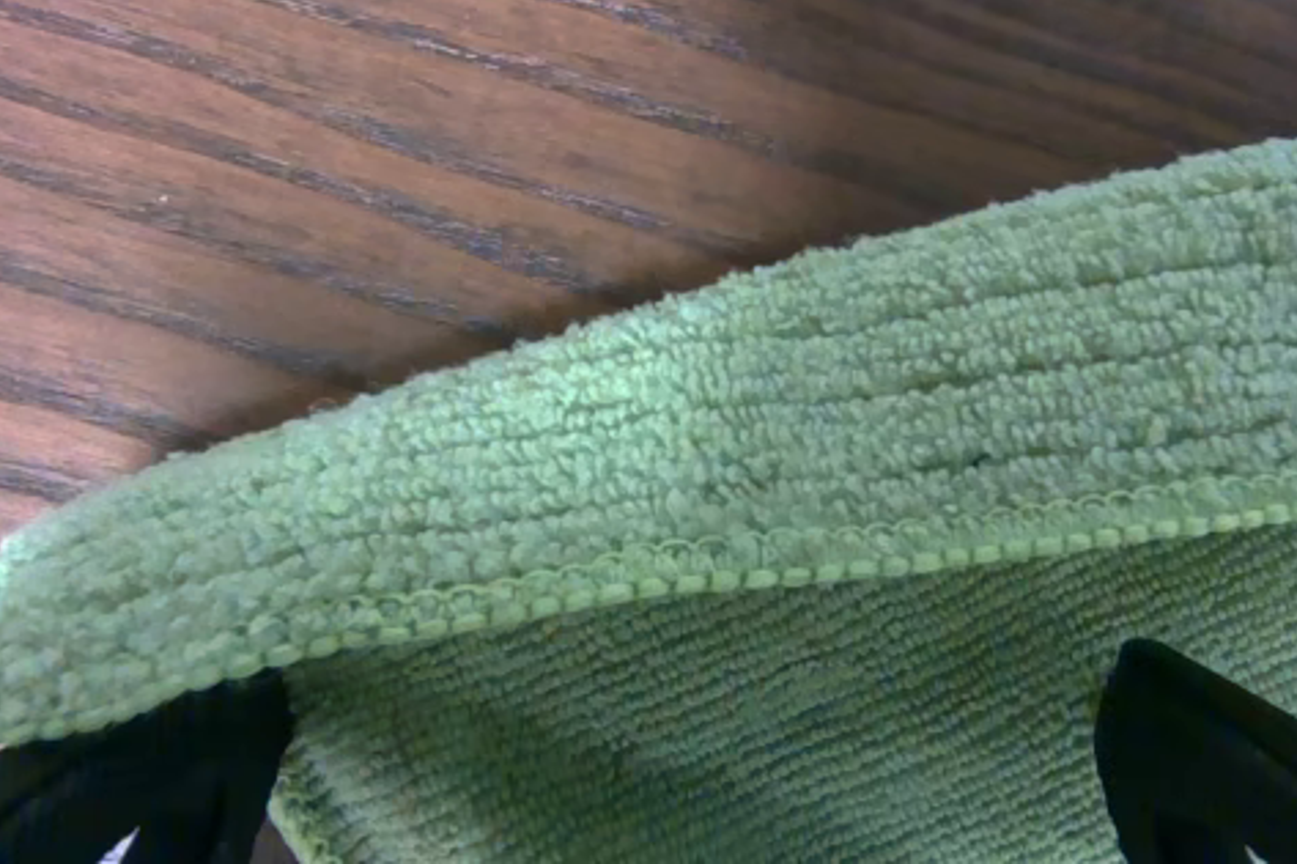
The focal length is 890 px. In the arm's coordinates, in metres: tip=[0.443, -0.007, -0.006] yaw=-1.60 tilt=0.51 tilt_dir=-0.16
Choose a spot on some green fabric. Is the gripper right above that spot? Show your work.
Green fabric: pixel (563, 645)
Spot straight below the gripper: (673, 672)
Gap right in the image ≈ -0.012 m
Gap up in the image ≈ 0.004 m
Image right, in the arm's axes = (cos(yaw), sin(yaw)) = (cos(-1.60), sin(-1.60)) = (-0.029, -1.000)
Image up, in the arm's axes = (-sin(yaw), cos(yaw)) = (1.000, -0.029)
Move = gap right × image right + gap up × image up = -0.012 × (-0.029, -1.000) + 0.004 × (1.000, -0.029) = (0.004, 0.012) m
New position = tip + move = (0.443, -0.007) + (0.004, 0.012) = (0.447, 0.005) m
Length of the move = √(0.004² + 0.012²) = 0.013 m
Lined up (within 0.02 m)? 0.013 < 0.02, so yes
